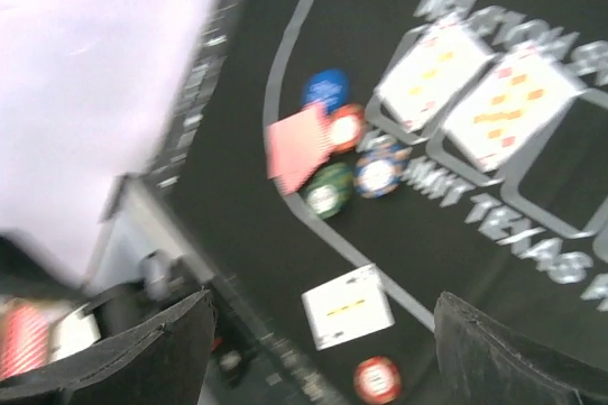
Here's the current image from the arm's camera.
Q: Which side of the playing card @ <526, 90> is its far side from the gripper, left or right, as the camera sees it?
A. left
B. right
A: B
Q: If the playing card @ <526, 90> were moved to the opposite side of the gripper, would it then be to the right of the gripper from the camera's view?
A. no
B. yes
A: A
